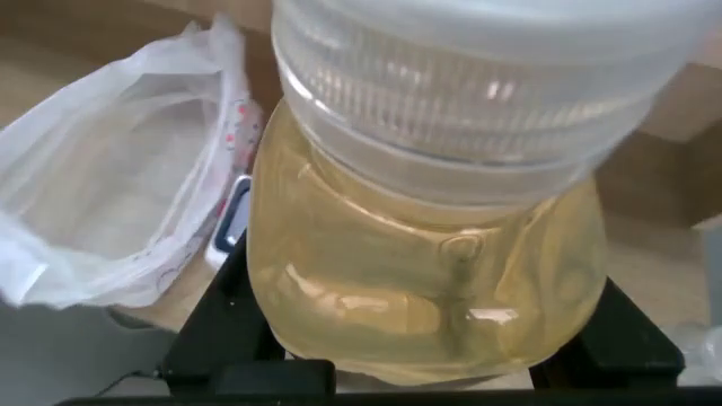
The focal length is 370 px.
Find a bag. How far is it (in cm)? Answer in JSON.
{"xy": [119, 151], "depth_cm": 51.5}
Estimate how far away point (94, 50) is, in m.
0.589
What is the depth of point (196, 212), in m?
0.425
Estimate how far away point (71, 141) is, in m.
0.471
